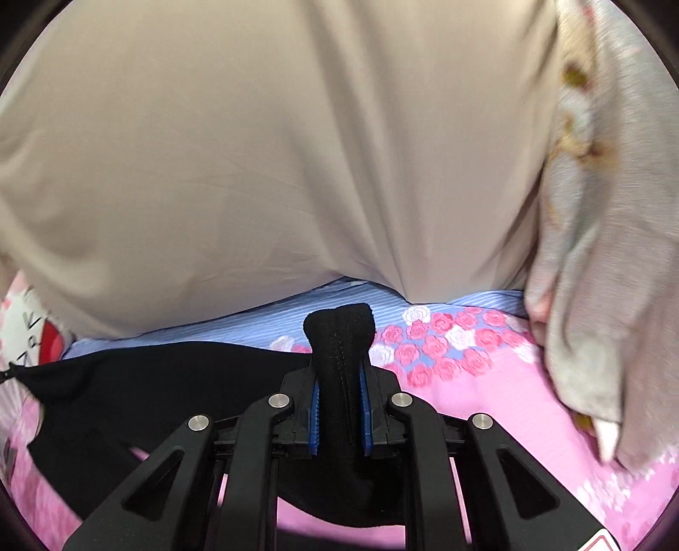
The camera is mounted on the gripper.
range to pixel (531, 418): 17.2 centimetres.
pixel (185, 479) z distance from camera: 4.5 centimetres.
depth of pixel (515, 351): 23.3 centimetres.
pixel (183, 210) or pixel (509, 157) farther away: Pixel (183, 210).
